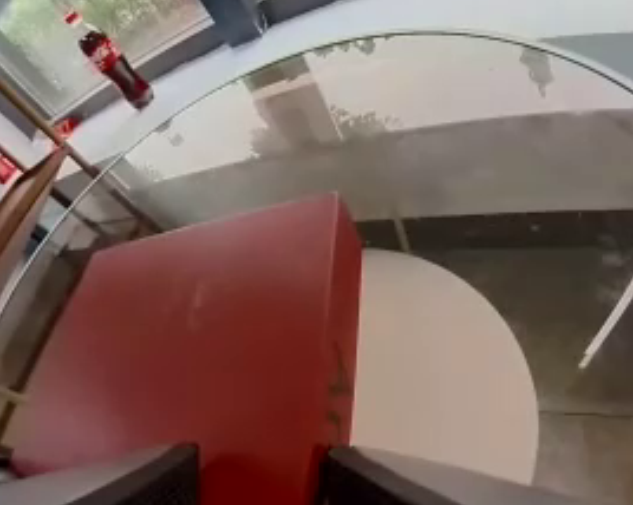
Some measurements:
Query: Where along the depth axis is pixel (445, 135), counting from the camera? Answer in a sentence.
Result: It's about 11.9 inches away.
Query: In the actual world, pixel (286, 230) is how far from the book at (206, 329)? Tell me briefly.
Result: Straight line: 1.9 inches.
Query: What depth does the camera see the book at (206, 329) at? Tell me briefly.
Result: Close to 5.1 inches.
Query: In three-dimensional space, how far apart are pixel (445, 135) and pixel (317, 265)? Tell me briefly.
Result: Around 9.1 inches, point to point.
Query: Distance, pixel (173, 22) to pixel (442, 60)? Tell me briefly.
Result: Estimated: 29.4 inches.
